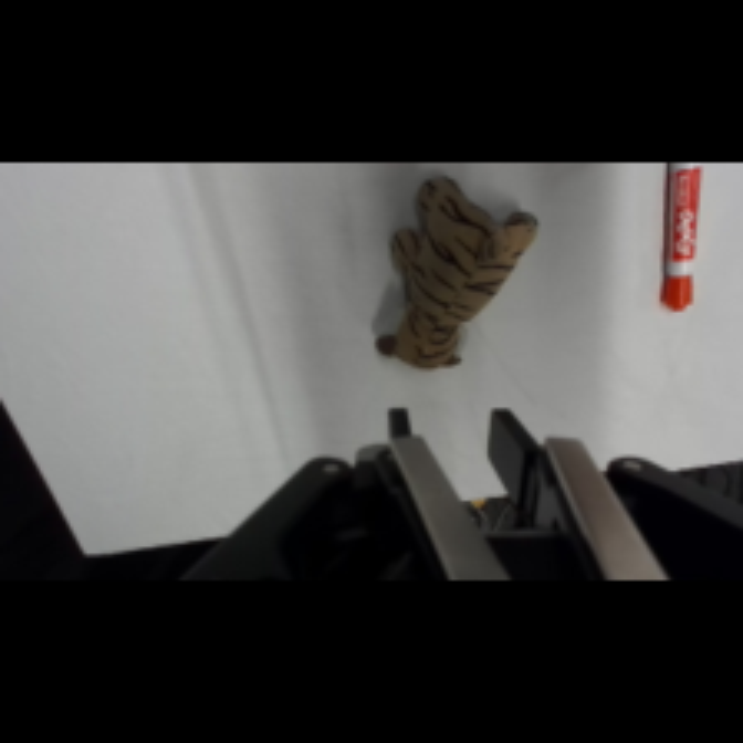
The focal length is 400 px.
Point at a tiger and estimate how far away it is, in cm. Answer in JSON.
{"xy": [459, 260], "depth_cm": 30.5}
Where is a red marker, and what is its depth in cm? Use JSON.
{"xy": [684, 180], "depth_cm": 29.7}
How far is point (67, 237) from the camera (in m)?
0.330
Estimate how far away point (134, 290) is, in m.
0.345
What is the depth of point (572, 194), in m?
0.314
